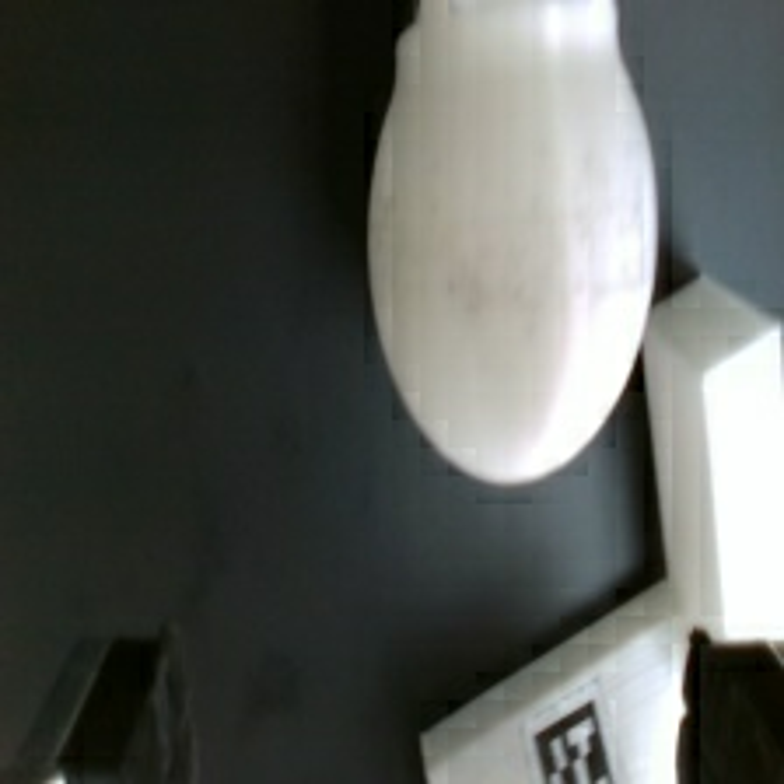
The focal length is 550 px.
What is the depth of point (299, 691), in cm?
17.4
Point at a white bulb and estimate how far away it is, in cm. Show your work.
Location: (512, 201)
Edge pixels: (372, 241), (652, 241)
Size in the image = 652 − 372 = 280 px
Physical size ≈ 5.3 cm
Distance from the camera = focal length × physical size / size in the image = 550 × 5.3 / 280 = 10.4 cm
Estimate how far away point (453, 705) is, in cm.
18.2
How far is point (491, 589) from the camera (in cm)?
17.5
